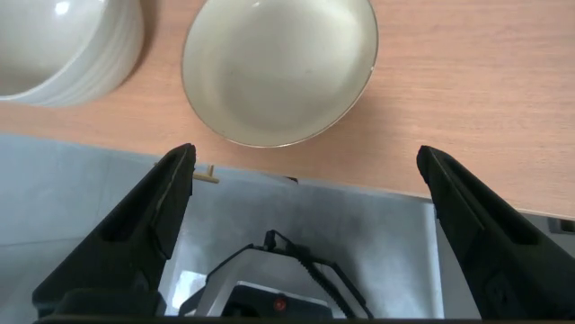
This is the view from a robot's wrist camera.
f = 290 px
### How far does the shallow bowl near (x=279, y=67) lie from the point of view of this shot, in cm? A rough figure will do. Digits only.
24

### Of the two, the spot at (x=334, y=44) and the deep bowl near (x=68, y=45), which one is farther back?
deep bowl near (x=68, y=45)

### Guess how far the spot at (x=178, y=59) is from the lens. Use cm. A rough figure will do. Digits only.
27

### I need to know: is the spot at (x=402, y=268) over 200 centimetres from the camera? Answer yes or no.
No

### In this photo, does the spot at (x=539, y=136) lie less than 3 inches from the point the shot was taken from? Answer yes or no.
No

